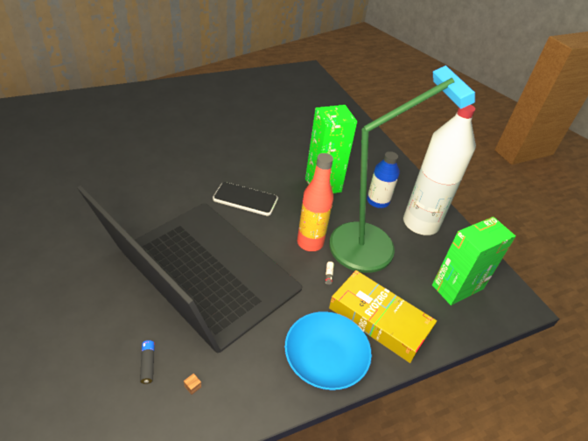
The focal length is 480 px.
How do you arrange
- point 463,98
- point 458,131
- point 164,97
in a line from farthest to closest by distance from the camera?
1. point 164,97
2. point 458,131
3. point 463,98

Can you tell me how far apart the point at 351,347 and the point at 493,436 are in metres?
1.18

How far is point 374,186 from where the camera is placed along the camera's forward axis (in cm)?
112.9

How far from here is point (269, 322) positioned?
90.1cm

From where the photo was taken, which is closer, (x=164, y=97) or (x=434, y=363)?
(x=434, y=363)

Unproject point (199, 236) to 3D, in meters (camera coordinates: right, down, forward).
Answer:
(-0.203, 0.035, 1.022)

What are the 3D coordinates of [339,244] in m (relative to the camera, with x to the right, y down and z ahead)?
(0.097, 0.052, 1.037)

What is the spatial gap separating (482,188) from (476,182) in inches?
2.20

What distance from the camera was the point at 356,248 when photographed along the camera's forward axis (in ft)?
3.39

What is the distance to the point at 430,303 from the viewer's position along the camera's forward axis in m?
0.97

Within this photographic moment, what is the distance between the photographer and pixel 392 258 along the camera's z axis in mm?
1029

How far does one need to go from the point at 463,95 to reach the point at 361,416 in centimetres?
131.1

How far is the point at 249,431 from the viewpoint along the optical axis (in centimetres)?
75.5

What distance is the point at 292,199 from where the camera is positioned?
3.778ft

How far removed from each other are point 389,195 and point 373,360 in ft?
1.39

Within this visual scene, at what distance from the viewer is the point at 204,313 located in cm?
88.6

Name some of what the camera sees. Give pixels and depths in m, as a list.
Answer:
- bottle [383,181]: 1.105 m
- box [472,260]: 0.878 m
- laptop [206,272]: 0.956 m
